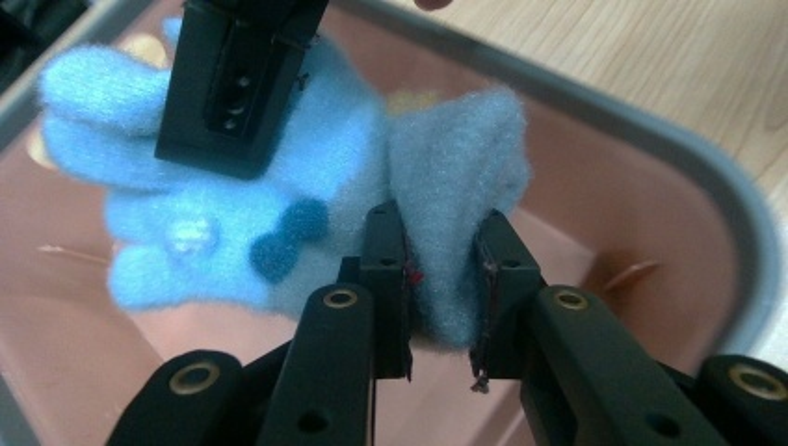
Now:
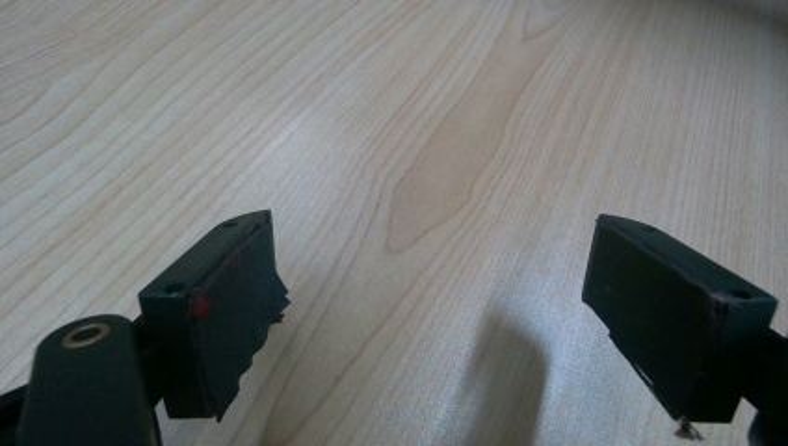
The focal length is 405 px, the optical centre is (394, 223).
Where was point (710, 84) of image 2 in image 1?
out of view
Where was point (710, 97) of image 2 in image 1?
out of view
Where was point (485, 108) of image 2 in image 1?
out of view
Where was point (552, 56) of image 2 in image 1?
out of view
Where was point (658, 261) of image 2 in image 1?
on the gripper
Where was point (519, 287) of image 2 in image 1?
out of view
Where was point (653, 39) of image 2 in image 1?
out of view
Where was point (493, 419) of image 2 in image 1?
out of view
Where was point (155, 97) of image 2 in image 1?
out of view
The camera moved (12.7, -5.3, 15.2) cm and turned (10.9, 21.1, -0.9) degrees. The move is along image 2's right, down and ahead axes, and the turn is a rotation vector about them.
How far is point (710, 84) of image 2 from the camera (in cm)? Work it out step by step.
Match in image 1: out of view, so can't triangulate
Estimated depth ≈ 18.2 cm
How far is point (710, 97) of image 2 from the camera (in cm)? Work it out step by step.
Match in image 1: out of view, so can't triangulate
Estimated depth ≈ 17.7 cm
